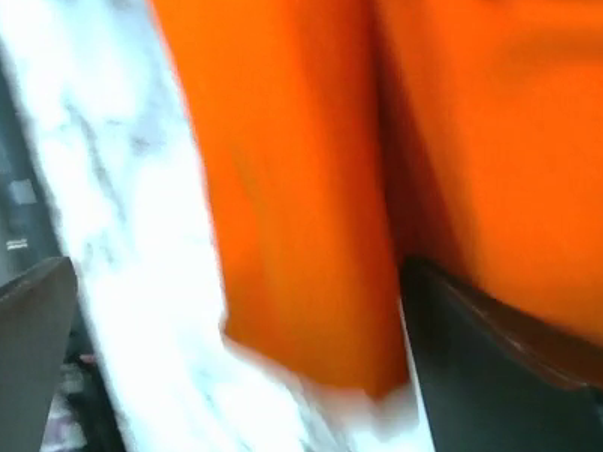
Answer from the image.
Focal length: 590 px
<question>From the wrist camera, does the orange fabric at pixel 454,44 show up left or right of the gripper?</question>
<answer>right</answer>
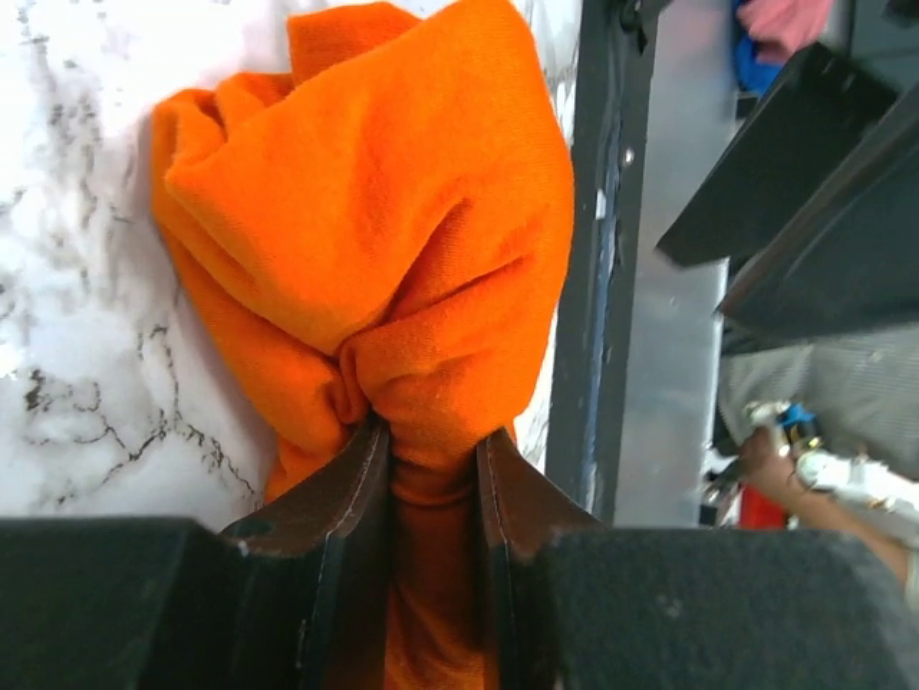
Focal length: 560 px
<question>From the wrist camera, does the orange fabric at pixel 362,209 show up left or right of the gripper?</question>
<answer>left</answer>
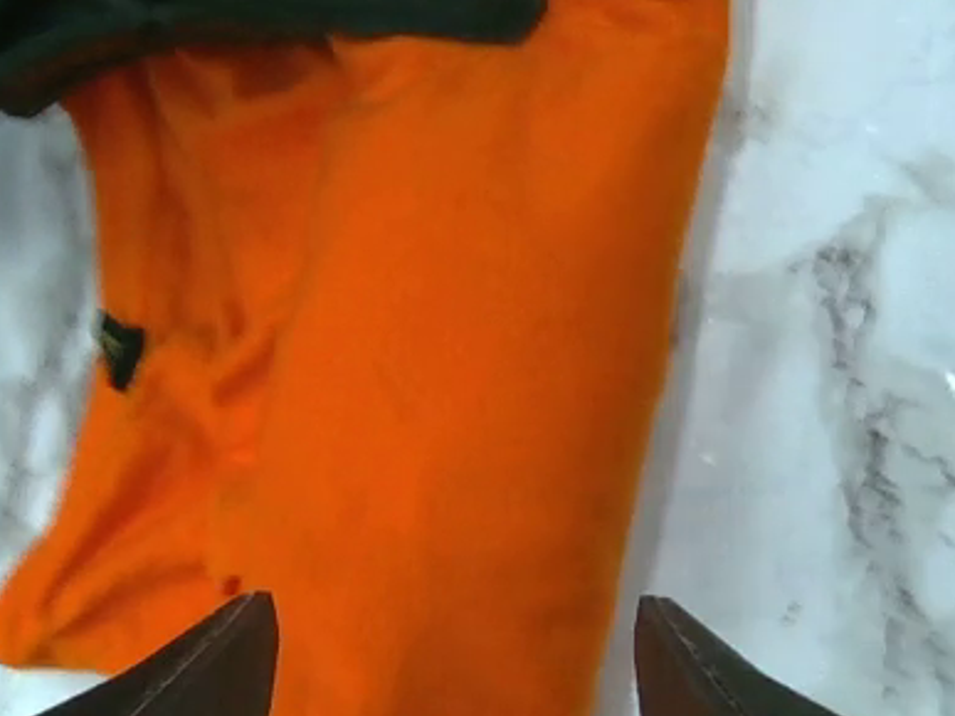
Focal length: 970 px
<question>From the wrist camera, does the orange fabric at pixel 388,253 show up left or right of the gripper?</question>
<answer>left</answer>
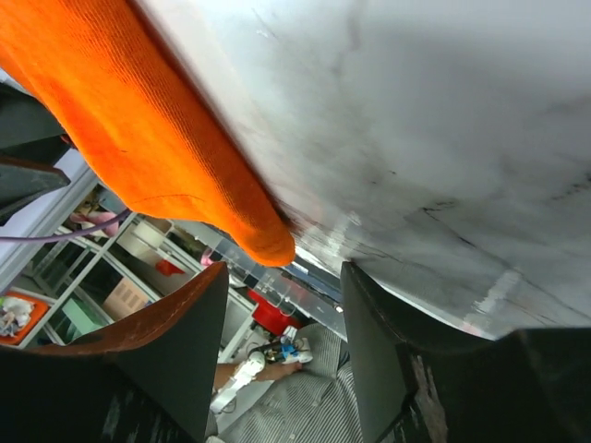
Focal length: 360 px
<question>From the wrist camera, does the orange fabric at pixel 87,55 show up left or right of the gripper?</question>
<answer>left</answer>
